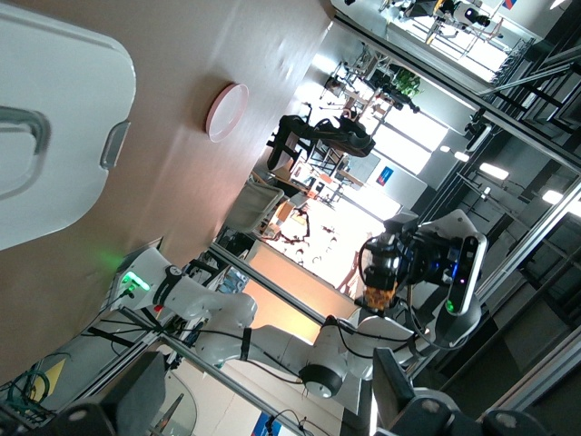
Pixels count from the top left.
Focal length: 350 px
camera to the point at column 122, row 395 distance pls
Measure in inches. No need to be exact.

The estimated depth of the point at column 122, row 395 from the camera is 5 inches.

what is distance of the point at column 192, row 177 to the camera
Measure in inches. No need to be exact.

The distance from the camera to the point at column 192, row 177 is 42 inches.

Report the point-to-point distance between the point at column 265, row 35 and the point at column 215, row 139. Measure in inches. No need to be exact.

The direct distance between the point at column 265, row 35 and the point at column 215, row 139 works out to 13 inches.

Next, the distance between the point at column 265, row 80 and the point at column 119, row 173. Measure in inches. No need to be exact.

A straight line from the point at column 265, row 80 to the point at column 119, row 173 would be 24 inches long.

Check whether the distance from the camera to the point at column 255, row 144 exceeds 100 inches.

nope

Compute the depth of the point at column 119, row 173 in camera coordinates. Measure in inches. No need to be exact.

From the lens, the point at column 119, row 173 is about 29 inches away.

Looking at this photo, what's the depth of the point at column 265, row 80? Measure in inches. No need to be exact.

The z-distance from the camera to the point at column 265, row 80 is 45 inches.

